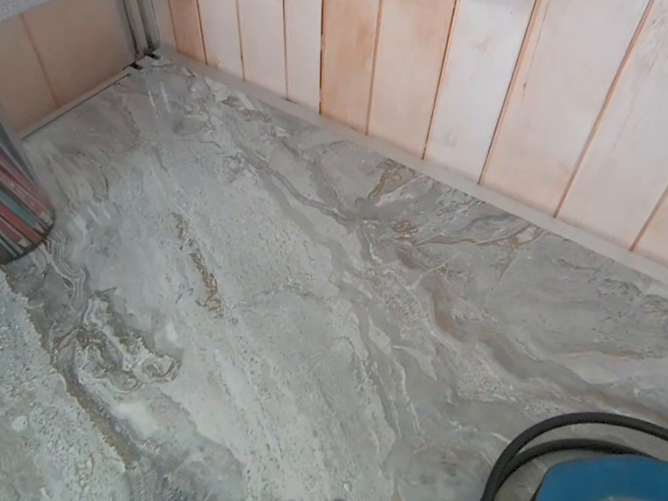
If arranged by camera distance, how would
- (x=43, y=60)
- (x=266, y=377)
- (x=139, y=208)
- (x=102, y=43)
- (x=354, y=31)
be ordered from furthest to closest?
(x=102, y=43) → (x=43, y=60) → (x=354, y=31) → (x=139, y=208) → (x=266, y=377)

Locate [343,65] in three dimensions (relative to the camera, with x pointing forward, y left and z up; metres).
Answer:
(0.548, -0.007, 0.186)

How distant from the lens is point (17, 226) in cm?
42.8

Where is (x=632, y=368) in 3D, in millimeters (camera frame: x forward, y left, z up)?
(384, -212, -79)

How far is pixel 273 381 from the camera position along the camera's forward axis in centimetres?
37.2

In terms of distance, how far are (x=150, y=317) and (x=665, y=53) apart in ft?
1.400

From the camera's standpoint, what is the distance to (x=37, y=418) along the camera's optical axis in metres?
0.352

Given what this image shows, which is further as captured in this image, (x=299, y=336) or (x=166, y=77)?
(x=166, y=77)

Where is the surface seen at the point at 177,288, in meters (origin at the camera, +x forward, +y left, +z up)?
(0.423, 0.131, -0.029)

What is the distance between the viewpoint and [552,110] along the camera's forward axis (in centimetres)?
45.2

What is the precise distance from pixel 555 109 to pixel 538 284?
143mm

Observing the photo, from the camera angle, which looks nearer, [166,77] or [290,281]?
[290,281]

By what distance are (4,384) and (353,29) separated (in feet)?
1.390

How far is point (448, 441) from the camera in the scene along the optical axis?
349mm

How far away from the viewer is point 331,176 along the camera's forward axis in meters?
0.510

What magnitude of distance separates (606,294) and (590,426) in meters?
0.113

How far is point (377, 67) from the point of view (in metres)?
0.527

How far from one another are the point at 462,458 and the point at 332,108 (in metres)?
0.383

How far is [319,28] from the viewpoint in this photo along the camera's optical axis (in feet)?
1.773

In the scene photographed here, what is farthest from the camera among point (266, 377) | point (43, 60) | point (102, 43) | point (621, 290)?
point (102, 43)

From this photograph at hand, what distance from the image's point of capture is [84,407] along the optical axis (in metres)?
0.357

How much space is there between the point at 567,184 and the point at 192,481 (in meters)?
0.392

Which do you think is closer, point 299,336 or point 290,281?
point 299,336
